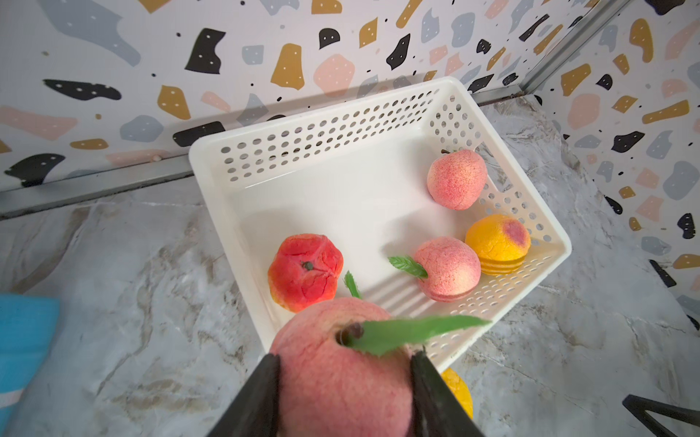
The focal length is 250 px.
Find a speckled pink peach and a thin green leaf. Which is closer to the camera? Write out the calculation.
Speckled pink peach: pixel (458, 172), depth ≈ 30.3 cm
Thin green leaf: pixel (385, 335), depth ≈ 8.7 cm
Comparison: 8.7 < 30.3
Closer to the camera: thin green leaf
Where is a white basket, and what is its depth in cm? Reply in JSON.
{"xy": [326, 170], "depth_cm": 32.1}
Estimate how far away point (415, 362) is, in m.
0.087
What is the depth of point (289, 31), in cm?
23.3
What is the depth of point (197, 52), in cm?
21.4
